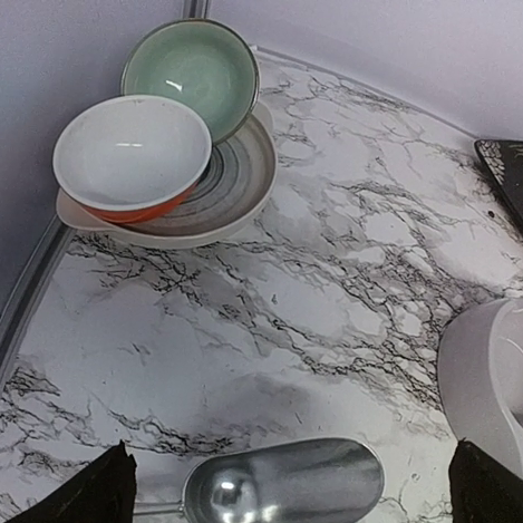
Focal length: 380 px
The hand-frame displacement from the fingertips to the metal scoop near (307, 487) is 1.0 cm to the right, 9.9 cm down and 5.9 cm forward.
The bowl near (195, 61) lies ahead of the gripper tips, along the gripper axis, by 28.2 cm.
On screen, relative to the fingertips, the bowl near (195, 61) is higher.
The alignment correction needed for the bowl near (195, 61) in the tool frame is 8.4 cm to the left and 13.8 cm up.
